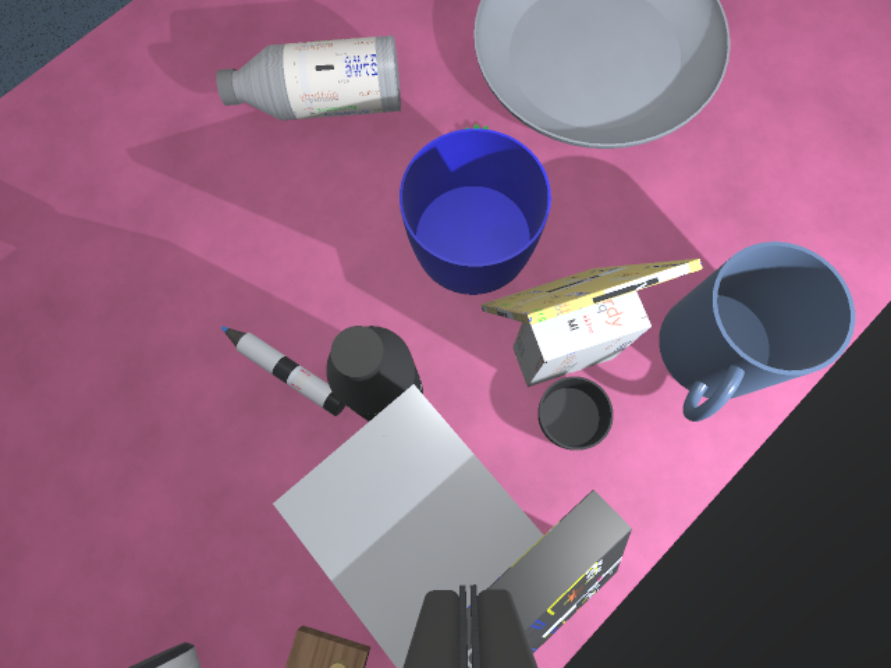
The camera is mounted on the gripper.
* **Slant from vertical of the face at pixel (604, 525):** 73 degrees
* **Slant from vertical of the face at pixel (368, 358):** 90 degrees
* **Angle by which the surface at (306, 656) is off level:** 0 degrees
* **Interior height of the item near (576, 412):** 3 cm
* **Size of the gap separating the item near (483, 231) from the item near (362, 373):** 7 cm
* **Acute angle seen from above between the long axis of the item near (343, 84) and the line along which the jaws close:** 3 degrees
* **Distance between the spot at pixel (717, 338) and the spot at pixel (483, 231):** 22 cm
